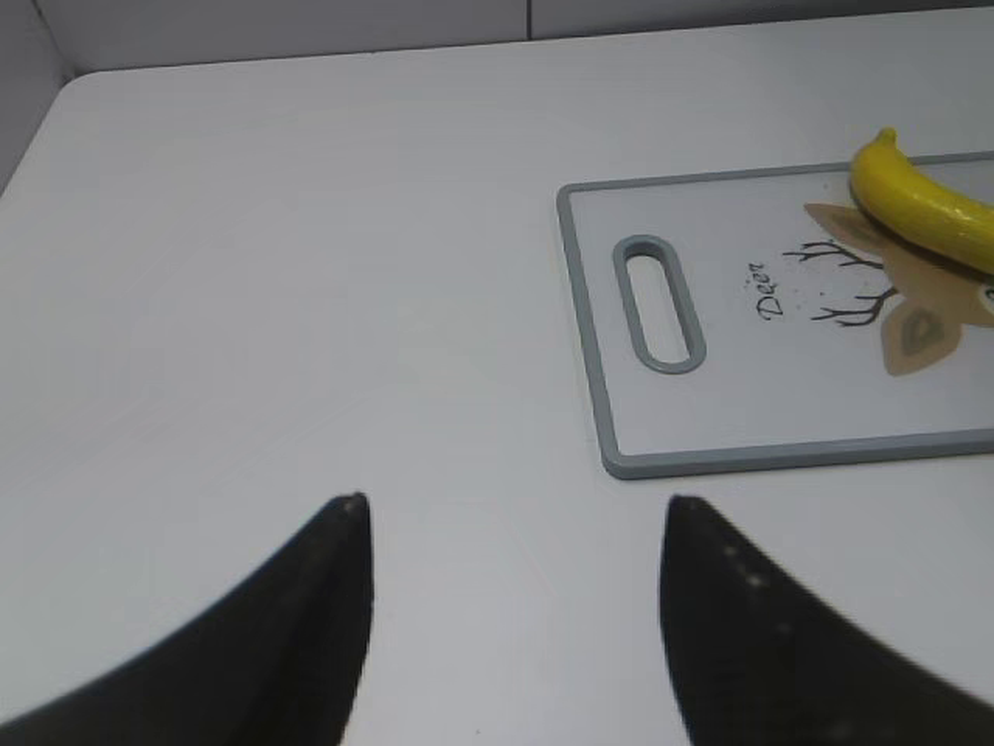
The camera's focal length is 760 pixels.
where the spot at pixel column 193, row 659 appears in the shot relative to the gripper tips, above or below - below
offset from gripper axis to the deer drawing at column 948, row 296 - right by 10 in; down by 2 in
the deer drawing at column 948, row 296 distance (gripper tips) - 16 in
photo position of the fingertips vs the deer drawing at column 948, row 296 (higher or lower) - lower
